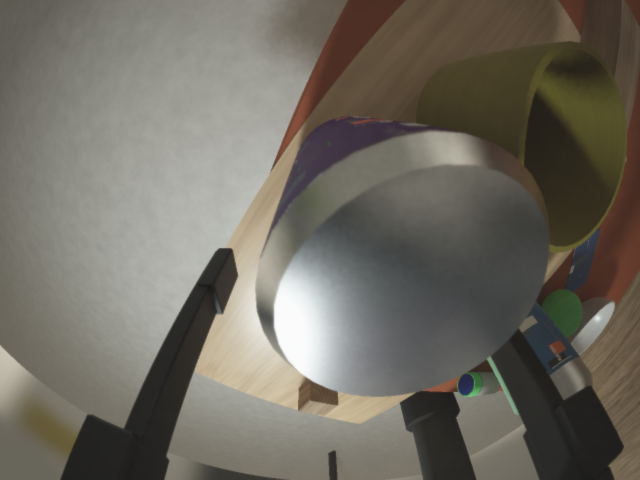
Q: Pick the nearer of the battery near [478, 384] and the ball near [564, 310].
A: The ball is nearer the lens.
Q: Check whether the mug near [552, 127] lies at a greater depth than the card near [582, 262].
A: no
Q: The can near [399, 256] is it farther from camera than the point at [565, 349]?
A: no
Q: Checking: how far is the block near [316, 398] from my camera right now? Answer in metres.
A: The depth is 0.224 m.
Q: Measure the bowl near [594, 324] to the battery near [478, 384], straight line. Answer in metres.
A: It comes to 0.249 m.
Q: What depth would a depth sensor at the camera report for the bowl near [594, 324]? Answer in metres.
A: Approximately 0.232 m.
